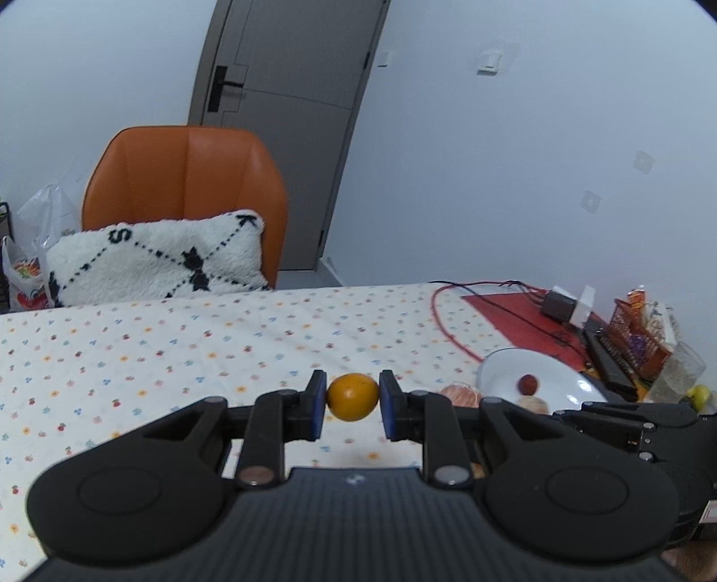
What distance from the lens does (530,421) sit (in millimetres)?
82

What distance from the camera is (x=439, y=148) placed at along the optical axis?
1.18 metres

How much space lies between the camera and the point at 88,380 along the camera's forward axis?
0.22 m

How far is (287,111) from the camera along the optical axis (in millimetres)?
1480

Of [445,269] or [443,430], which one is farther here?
[445,269]

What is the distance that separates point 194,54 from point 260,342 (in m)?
1.54

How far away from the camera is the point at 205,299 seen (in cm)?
36.6

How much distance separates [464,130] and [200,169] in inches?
36.07

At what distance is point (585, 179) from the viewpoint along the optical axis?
2.347 feet

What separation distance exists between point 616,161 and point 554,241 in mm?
312

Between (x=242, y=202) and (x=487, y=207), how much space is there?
775mm

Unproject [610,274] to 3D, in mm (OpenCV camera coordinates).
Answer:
(674, -64, 685)

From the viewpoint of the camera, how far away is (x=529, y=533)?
0.130 feet

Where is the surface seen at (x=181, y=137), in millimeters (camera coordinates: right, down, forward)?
(-402, -376, 634)

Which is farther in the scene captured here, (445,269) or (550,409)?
(445,269)

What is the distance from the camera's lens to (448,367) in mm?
373

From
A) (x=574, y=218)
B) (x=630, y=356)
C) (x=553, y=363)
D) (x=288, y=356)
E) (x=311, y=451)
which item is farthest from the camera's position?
(x=574, y=218)

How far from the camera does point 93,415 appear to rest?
193mm

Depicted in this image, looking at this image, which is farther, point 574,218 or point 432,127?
point 432,127

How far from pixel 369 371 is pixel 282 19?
1.69 meters

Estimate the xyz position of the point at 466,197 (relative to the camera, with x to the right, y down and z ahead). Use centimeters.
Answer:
(39.9, -36.1, 110.4)

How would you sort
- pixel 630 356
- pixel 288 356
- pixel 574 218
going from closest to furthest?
pixel 288 356 → pixel 630 356 → pixel 574 218

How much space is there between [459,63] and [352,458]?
1.37m
